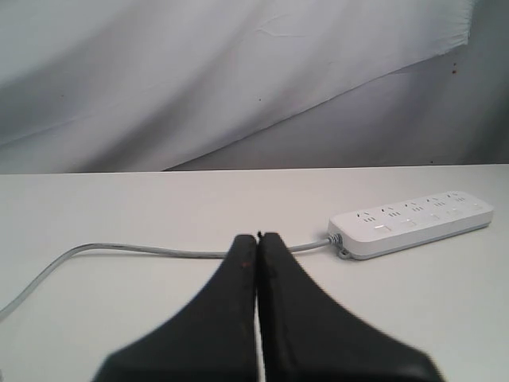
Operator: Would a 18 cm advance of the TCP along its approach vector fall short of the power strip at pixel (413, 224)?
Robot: Yes
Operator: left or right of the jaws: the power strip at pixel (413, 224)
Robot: Right
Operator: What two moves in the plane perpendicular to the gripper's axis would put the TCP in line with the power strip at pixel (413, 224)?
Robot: Right 20.8 cm; down 17.2 cm
